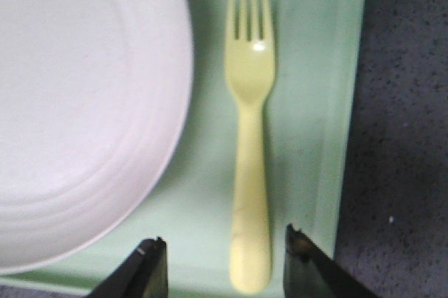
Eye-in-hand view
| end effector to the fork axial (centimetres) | 11.2 |
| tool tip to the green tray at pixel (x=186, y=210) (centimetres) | 9.6 |
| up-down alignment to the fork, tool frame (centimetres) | up 7.0 |
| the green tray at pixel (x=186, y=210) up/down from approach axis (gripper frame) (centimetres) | down 2.9 |
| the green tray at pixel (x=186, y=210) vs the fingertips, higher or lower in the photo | higher |
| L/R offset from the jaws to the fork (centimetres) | right 1.4 |
